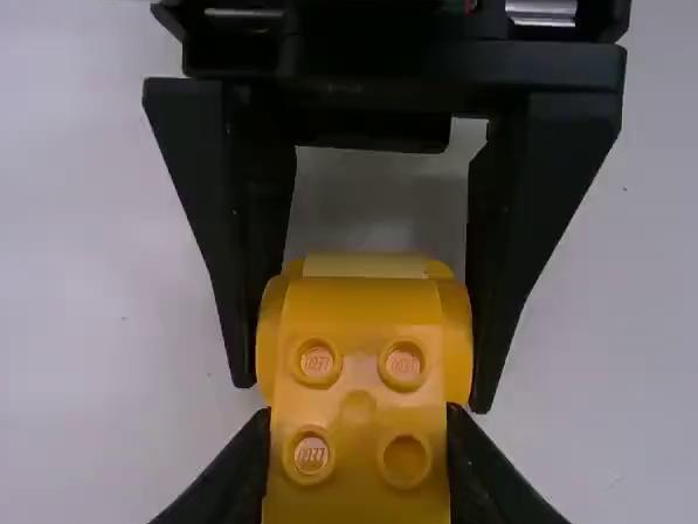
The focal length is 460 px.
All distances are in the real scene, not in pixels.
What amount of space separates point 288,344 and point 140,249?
100mm

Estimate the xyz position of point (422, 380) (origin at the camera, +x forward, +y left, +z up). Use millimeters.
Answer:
(82, -13, -21)

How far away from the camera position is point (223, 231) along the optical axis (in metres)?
0.10

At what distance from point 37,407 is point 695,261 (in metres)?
0.22

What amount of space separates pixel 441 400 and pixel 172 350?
9.8 cm

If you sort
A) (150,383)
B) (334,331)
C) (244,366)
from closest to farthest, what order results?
(334,331), (244,366), (150,383)

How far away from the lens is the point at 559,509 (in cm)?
12.3

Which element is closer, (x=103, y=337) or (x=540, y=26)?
(x=540, y=26)

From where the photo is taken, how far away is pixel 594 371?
0.450ft

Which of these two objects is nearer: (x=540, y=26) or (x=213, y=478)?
(x=213, y=478)

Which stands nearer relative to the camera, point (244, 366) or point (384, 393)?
point (384, 393)

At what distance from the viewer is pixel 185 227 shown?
16.5 centimetres

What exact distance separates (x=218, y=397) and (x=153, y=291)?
0.04 metres

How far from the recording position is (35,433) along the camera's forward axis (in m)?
0.14

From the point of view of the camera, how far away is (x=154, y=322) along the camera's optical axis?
0.497ft

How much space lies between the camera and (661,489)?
12.3 cm

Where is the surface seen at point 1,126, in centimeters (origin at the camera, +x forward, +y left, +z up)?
(19.0, 14.4, 5.6)

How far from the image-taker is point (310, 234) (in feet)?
0.53

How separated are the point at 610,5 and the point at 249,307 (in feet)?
0.33

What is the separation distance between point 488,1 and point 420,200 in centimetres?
8.2

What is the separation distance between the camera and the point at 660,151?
0.551ft

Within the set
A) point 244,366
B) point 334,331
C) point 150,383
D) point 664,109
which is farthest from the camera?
point 664,109

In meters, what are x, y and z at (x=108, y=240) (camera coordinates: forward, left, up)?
(0.165, 0.087, 0.008)
